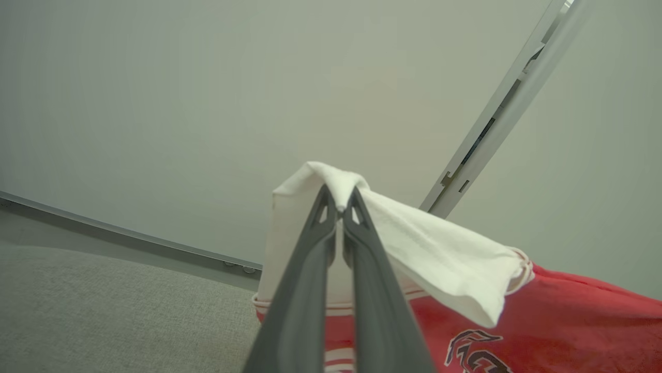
<question>Say which is nearer to the lens: the spot at pixel column 250, row 71 or the spot at pixel column 507, row 241. Return JSON.</question>
<answer>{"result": "spot at pixel column 250, row 71"}</answer>
<question>camera to the spot at pixel column 532, row 203 distance pls
Use metres. Return JSON.</question>
<answer>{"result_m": 0.606}</answer>
<question>Straight-line distance, the spot at pixel column 532, row 203 to the spot at pixel column 310, row 86, in metres? Return JSON.</question>
<answer>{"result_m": 0.599}</answer>
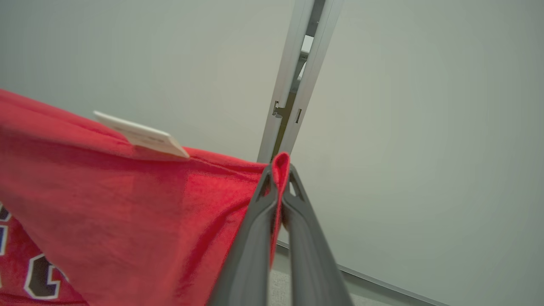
<question>Say which is nearer to the lens: the spot at pixel column 349, row 15 or the spot at pixel column 344, row 106. Return JSON.</question>
<answer>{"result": "spot at pixel column 349, row 15"}</answer>
<question>camera to the metal wall rail at column 298, row 80 distance pls
Use metres. Return JSON.</question>
<answer>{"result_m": 0.470}</answer>
<question>Straight-line distance, the metal wall rail at column 298, row 80 to the spot at pixel column 442, row 185, in metres? Return JSON.</question>
<answer>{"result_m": 0.428}</answer>
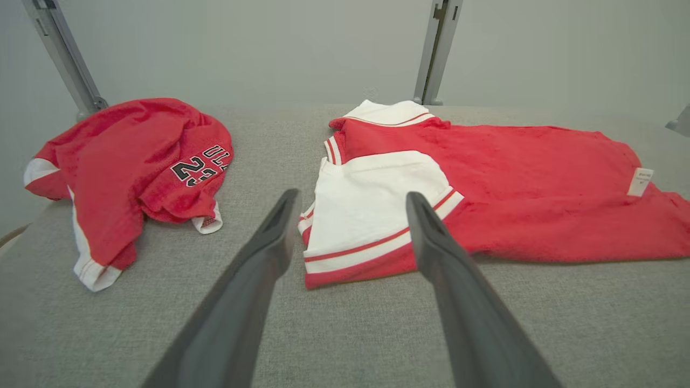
<question>Say which is nearer to the lens: the spot at pixel column 582, row 16 or the sleeve at column 372, row 210. Return JSON.</question>
<answer>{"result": "sleeve at column 372, row 210"}</answer>
<question>camera to the jersey at column 135, row 167 distance pls
Use metres. Return JSON.</question>
<answer>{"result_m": 0.238}</answer>
<question>Straight-line distance, the spot at pixel column 295, row 369 to the sleeve at column 372, row 210, in metres? Return JSON.</question>
<answer>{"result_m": 0.137}</answer>
